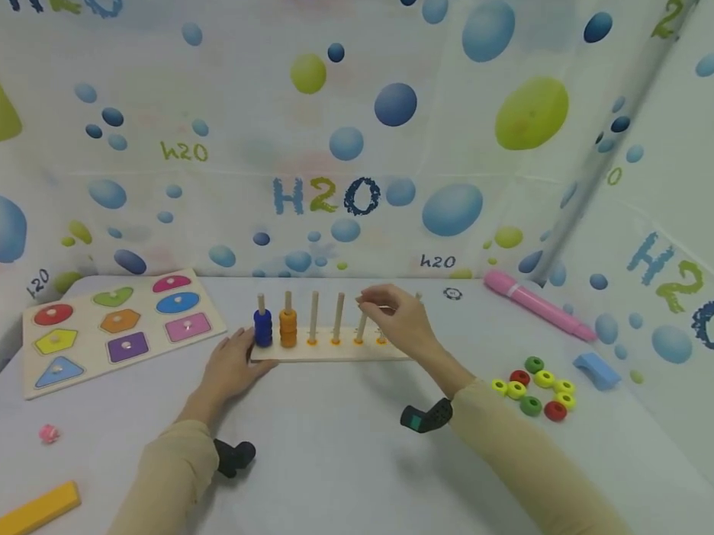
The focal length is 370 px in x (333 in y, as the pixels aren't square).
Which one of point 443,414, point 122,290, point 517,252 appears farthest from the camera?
point 517,252

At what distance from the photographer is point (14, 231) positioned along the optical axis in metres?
0.587

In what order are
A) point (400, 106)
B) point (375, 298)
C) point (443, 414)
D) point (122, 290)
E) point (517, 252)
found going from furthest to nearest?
point (517, 252), point (122, 290), point (400, 106), point (375, 298), point (443, 414)

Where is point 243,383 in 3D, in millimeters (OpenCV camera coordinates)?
(-169, 191, 531)

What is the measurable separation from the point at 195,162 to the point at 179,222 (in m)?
0.141

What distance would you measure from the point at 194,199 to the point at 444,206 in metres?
0.474

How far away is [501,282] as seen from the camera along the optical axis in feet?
2.640

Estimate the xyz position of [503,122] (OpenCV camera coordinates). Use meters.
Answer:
(0.245, -0.272, 0.633)

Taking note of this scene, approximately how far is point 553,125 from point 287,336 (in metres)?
0.603

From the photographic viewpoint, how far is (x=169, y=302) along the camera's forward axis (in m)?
0.670

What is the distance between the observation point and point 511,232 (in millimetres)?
783

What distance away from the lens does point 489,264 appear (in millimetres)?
845

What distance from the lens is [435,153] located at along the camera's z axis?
0.653 meters

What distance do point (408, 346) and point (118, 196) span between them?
558 mm

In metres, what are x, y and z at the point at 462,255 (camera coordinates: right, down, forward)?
(0.230, -0.030, 0.819)

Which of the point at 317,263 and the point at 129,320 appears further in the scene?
the point at 317,263

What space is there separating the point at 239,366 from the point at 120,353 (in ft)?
0.684

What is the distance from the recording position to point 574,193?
2.518 feet

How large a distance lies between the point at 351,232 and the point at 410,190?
0.148 metres

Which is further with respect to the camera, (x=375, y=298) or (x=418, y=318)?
(x=375, y=298)

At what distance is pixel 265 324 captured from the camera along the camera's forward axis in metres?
0.578

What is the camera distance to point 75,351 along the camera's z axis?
1.827 feet

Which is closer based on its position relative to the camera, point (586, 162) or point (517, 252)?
point (586, 162)
